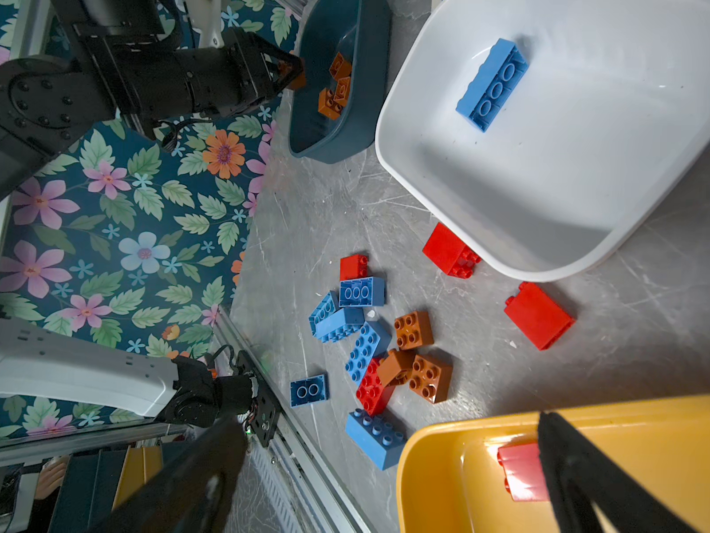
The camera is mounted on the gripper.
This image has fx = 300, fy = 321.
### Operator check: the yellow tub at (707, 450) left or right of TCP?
right

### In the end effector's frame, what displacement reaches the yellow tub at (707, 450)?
176mm right; 75mm down; 37mm forward

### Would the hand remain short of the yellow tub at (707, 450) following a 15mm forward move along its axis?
yes

